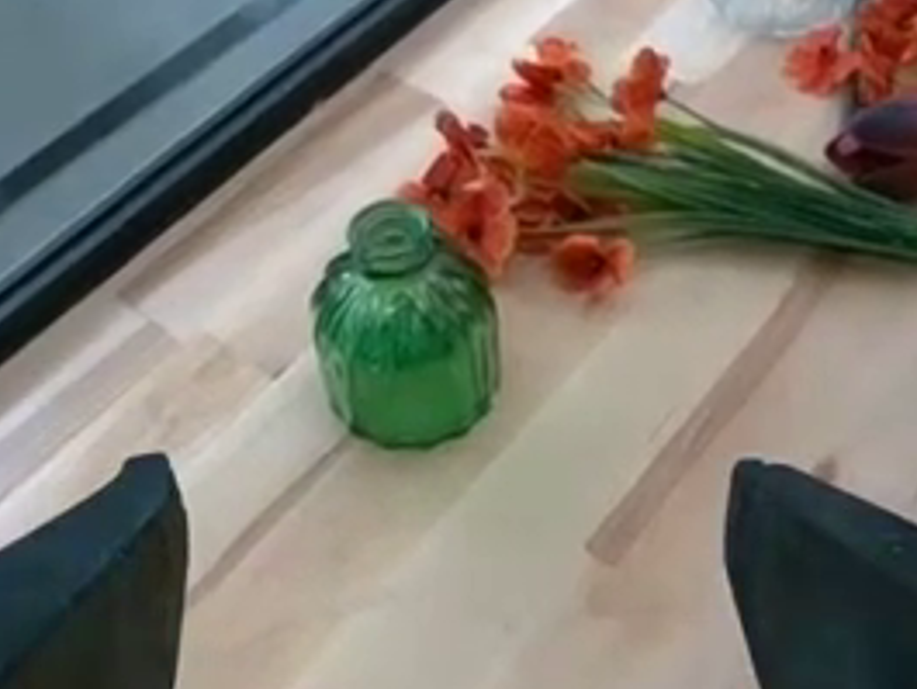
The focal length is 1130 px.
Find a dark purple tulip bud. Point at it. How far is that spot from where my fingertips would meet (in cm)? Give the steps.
Where the fingertips would meet: at (463, 507), depth: about 11.0 cm
Dark purple tulip bud: at (897, 143), depth: about 42.4 cm
Ahead = object depth - fingertip depth = 42.4 - 11.0 = 31.4 cm
Right of the fingertips: about 19.4 cm
Down from the fingertips: about -8.3 cm
Total distance = sqrt(ahead^2 + right^2 + down^2) = sqrt(31.4^2 + 19.4^2 + (-8.3)^2) = 37.8 cm
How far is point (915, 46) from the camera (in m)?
0.471
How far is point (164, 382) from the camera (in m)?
0.434
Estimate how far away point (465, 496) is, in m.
0.384
